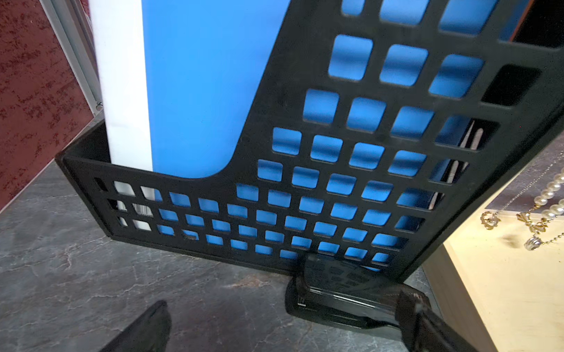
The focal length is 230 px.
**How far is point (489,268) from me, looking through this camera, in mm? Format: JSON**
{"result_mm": 226}

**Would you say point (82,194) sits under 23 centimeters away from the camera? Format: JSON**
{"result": true}

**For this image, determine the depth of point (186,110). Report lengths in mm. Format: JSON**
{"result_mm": 156}

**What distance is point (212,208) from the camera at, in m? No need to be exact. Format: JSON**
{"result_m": 0.17}

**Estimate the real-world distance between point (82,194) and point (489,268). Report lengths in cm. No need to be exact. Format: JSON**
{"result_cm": 36}

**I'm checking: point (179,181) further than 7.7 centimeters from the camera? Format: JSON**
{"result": true}

